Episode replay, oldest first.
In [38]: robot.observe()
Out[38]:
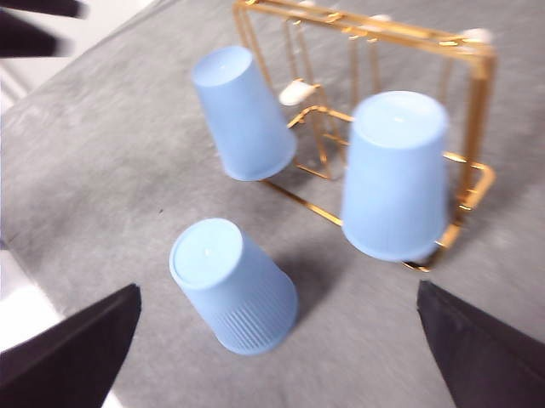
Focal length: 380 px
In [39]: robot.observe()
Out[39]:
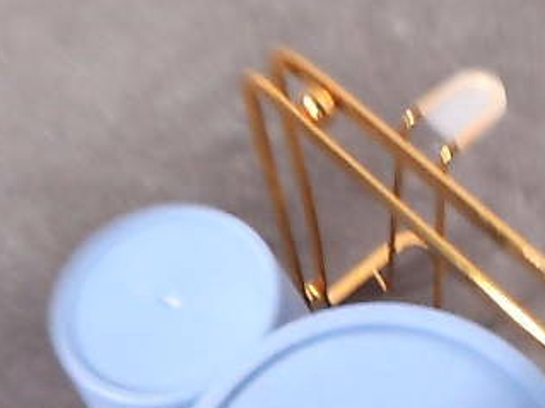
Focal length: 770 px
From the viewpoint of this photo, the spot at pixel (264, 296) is 18.0cm away.
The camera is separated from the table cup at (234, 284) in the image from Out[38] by 25.9cm.
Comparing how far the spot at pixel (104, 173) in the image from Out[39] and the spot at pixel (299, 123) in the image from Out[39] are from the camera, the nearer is the spot at pixel (299, 123) in the image from Out[39].
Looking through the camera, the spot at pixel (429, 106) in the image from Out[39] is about 22.2cm away.
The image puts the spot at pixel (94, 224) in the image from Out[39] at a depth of 39.0cm.
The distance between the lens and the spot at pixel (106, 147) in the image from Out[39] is 41.4cm.
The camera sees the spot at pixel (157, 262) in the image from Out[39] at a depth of 18.9cm.
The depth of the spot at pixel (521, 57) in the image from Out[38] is 44.1cm.
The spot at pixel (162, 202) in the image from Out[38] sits 46.5cm from the camera.
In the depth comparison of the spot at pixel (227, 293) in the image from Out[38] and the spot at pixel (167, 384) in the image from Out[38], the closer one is the spot at pixel (227, 293) in the image from Out[38].
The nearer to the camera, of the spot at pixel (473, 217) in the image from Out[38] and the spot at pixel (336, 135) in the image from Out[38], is the spot at pixel (473, 217) in the image from Out[38].
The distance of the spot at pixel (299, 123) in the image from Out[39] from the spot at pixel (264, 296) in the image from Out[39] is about 4.5cm.
